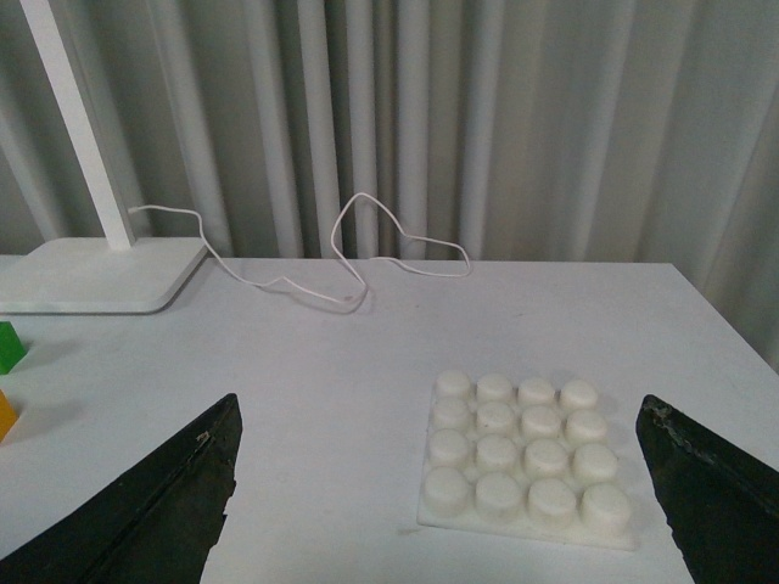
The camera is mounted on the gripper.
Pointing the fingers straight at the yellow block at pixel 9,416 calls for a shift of 29.5cm left and 18.9cm down.
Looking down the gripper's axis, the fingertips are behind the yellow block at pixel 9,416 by 19.1cm.
